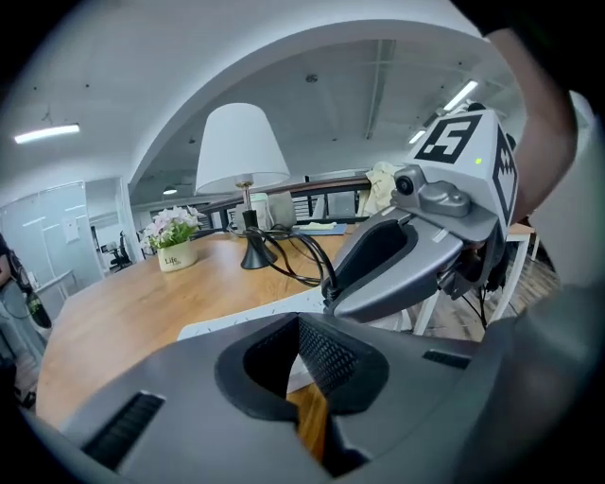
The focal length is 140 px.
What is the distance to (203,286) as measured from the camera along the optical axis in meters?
0.26

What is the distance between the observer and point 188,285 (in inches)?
10.29

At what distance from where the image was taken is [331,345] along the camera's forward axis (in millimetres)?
66

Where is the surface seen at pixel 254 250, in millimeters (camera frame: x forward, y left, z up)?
(333, 111, -20)

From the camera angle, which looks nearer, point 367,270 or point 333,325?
point 333,325

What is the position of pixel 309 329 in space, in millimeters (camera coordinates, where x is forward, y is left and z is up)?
(87, -6, -58)

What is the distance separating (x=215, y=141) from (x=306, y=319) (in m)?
0.30

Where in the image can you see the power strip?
(229, 324)

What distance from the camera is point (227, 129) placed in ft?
0.66

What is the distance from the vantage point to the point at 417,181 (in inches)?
3.53

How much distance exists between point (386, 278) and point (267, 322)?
0.278 ft

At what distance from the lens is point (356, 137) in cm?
370.9

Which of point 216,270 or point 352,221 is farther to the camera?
point 352,221

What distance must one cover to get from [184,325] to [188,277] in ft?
0.64

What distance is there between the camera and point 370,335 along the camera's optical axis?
0.06m

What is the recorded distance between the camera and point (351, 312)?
0.09 m

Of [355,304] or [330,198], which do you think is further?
[330,198]

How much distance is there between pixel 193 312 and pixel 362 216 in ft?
2.52
